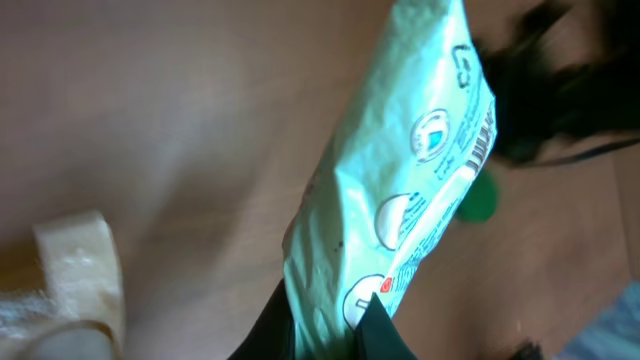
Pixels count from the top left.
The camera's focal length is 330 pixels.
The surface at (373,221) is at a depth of 7 cm.
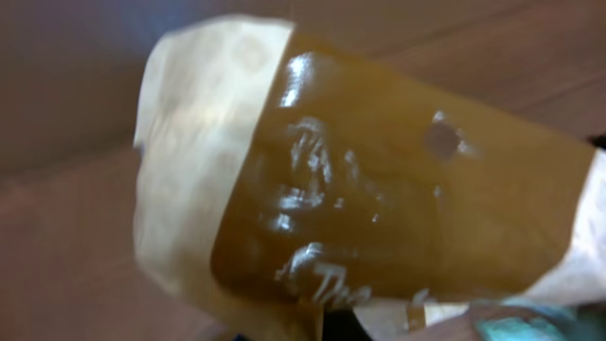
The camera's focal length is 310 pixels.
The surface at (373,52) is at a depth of 47 cm.
